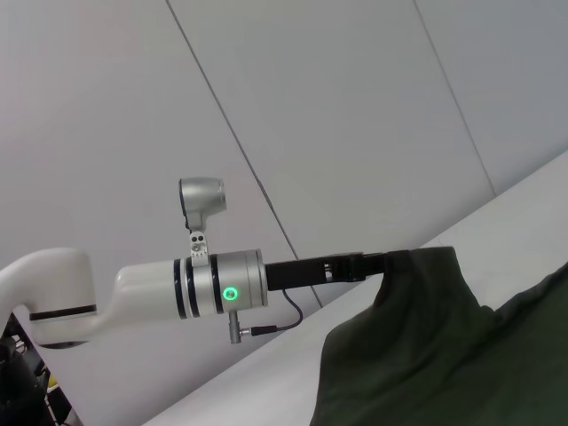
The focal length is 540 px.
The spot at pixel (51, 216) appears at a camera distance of 0.75 meters.
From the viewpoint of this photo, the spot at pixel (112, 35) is 0.75 meters away.
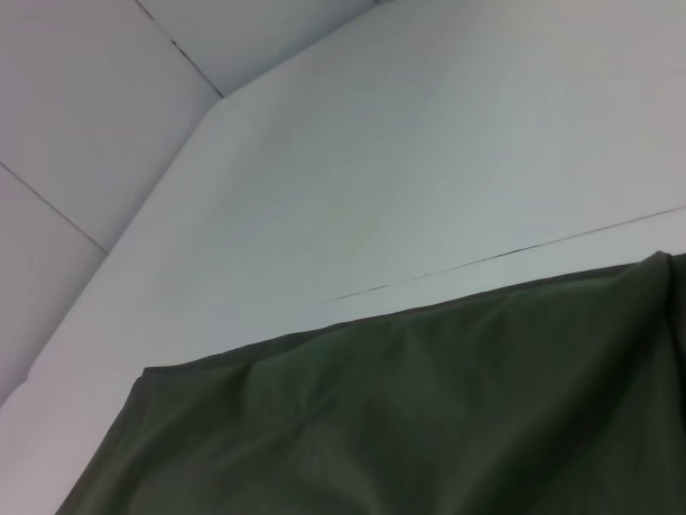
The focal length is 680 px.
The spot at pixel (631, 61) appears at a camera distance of 0.48 meters.
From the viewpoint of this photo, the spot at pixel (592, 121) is 0.46 meters away.
